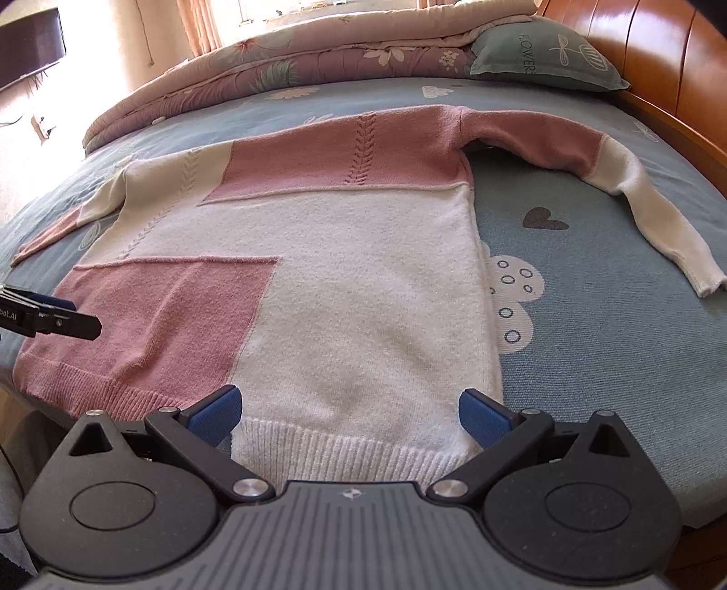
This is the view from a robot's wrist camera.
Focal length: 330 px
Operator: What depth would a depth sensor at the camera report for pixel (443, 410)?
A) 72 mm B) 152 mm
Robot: B
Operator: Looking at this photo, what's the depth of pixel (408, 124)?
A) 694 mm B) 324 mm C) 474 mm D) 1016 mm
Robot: B
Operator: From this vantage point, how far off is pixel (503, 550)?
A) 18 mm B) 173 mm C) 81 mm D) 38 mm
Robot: D
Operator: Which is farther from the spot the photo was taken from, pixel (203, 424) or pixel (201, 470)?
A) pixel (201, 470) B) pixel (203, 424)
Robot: B
